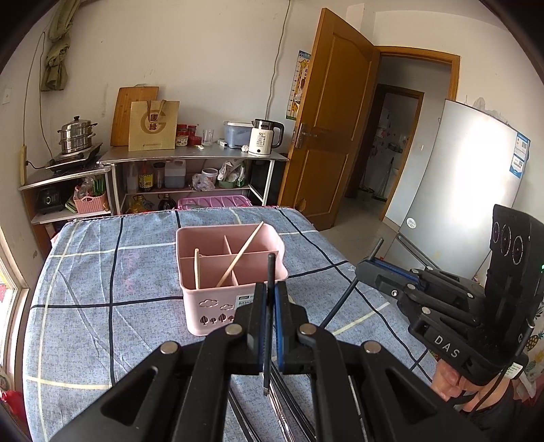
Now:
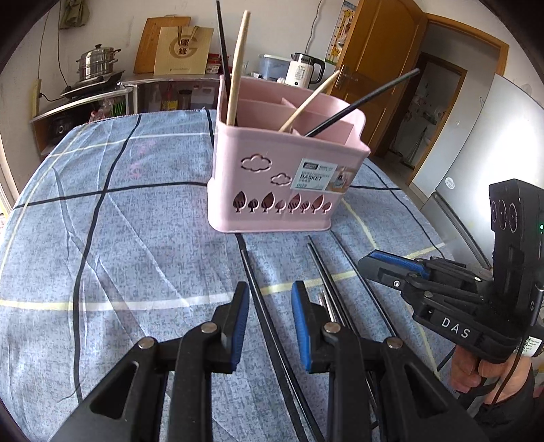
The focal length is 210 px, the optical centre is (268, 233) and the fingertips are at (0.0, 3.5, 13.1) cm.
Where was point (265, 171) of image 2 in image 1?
[215, 305]
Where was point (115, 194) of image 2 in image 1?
[120, 308]
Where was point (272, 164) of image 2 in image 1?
[219, 301]
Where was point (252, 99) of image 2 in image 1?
[202, 254]
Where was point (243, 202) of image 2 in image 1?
[207, 320]
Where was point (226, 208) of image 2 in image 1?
[197, 324]
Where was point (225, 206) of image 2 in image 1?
[196, 323]
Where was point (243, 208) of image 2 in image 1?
[207, 322]
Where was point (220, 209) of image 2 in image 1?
[193, 324]
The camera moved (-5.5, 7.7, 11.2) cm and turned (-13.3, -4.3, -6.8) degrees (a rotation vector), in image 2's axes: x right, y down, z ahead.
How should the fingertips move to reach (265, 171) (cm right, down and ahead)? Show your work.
Match in image 1: (215, 305)
Lens distortion: too large to triangulate
Depth by eye ≈ 17.0 cm
Right of the camera ≈ -0.3 cm
Down from the camera ≈ -5.2 cm
From the fingertips = (right, down, depth) − fingertips = (-0.3, -5.2, 17.0) − (0.0, 3.5, 13.1) = (-0.3, -8.7, 3.9) cm
Would the fingertips close on that exact spot? no
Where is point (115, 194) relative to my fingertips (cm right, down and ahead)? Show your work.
Match in image 1: (120, 308)
Lens distortion: too large to triangulate
Depth by eye ≈ 20.2 cm
Right of the camera ≈ -18.7 cm
Down from the camera ≈ -4.7 cm
From the fingertips = (right, down, depth) − fingertips = (-18.7, -4.7, 20.2) − (0.0, 3.5, 13.1) = (-18.7, -8.2, 7.1) cm
Would the fingertips close on that exact spot? no
